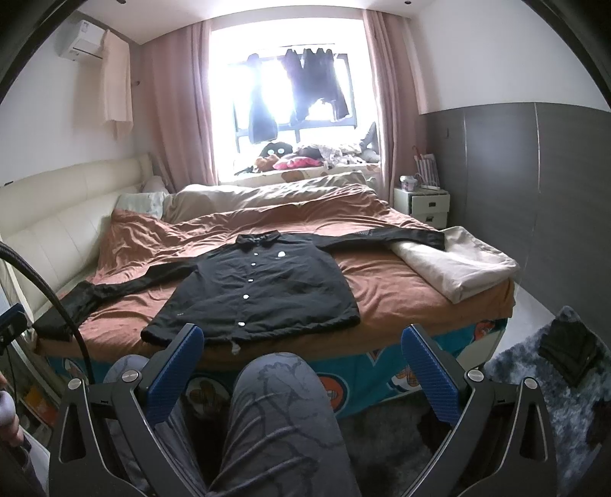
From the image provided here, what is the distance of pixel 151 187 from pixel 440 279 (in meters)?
2.09

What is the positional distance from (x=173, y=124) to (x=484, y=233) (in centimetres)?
270.2

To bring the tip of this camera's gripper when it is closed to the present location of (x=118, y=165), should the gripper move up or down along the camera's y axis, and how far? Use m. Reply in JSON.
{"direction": "up", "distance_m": 0.725}

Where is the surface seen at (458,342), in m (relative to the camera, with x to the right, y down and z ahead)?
(0.411, 0.228, 0.492)

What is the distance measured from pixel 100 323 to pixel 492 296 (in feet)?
3.48

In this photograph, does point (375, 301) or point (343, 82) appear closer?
point (375, 301)

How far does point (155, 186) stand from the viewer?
172.4 centimetres

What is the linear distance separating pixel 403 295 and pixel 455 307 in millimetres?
132

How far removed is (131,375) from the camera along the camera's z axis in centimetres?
7.1

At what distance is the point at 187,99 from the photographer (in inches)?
63.04

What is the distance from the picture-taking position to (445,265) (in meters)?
0.53

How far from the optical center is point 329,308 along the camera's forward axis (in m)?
0.48

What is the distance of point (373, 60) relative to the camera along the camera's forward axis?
165.4cm

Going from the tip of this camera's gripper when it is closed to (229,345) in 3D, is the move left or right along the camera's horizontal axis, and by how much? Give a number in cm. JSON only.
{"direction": "left", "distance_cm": 13.7}

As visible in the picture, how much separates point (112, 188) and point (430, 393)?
1895 mm

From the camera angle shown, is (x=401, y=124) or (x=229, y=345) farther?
(x=401, y=124)

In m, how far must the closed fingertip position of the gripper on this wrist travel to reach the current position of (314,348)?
0.35

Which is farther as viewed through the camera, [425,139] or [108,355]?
[425,139]

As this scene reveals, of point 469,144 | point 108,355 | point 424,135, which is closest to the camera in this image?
point 108,355

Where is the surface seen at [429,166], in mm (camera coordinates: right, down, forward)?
(1198, -805, 1874)

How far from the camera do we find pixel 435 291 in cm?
51.1

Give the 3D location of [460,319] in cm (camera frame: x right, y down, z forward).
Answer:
(38.3, 15.3, 46.3)

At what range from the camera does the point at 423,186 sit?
1.85 m

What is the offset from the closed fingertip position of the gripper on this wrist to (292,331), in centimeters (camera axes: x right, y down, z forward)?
(-1.4, 10.7, 30.7)

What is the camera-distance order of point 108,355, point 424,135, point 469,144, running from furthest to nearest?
point 424,135 > point 469,144 > point 108,355

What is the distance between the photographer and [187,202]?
1.50 m

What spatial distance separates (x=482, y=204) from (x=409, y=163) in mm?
805
